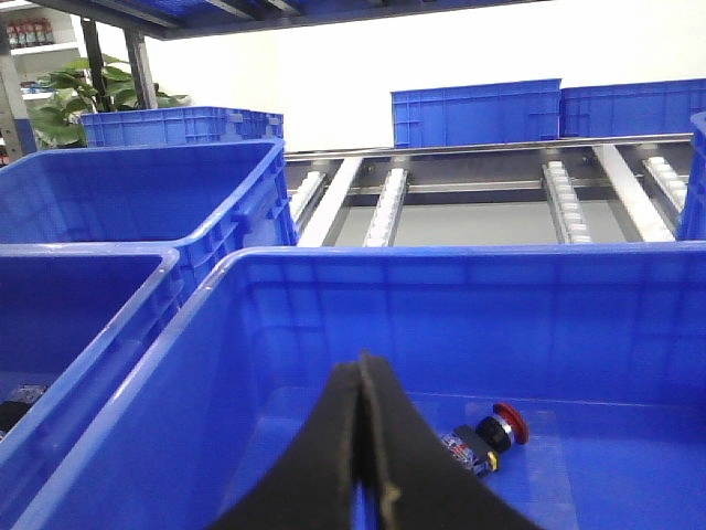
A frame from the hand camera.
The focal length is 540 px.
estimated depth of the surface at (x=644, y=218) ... 77.6 cm
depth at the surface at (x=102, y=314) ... 55.9 cm
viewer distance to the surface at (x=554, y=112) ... 141.6 cm
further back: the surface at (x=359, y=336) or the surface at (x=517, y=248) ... the surface at (x=359, y=336)
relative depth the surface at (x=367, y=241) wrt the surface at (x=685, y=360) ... 39.8 cm
